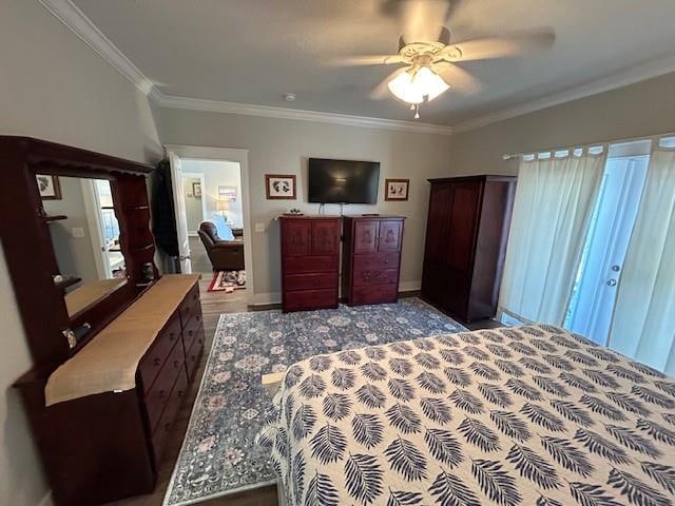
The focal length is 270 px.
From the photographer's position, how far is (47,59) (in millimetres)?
1415

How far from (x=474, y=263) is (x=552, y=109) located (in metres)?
1.76

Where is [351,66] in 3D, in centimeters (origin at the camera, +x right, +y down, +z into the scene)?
(11, -149, 215)

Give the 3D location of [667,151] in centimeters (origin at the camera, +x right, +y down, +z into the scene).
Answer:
(238, -73, 194)

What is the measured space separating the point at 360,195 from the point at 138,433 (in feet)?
10.9

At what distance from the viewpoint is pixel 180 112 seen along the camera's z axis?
313 centimetres

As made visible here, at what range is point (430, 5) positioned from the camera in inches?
53.2

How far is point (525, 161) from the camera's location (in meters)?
3.01

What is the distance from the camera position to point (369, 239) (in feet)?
12.1

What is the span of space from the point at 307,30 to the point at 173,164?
2.07m

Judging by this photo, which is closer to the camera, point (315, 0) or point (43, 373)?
point (43, 373)

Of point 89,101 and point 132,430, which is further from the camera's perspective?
point 89,101

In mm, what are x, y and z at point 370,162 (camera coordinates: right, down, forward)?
(470, -1276, 3807)

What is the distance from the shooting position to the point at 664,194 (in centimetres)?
196

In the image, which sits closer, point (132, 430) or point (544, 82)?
point (132, 430)

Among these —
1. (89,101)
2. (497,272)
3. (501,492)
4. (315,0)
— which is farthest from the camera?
(497,272)

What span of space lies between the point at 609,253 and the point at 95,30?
425 cm

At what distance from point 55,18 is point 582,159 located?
156 inches

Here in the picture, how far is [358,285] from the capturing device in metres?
3.79

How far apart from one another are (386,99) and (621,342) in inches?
122

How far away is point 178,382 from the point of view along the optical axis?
1.90 metres

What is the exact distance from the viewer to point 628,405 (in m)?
1.21

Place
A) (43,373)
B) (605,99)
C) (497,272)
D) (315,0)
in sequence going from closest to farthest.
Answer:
(43,373)
(315,0)
(605,99)
(497,272)
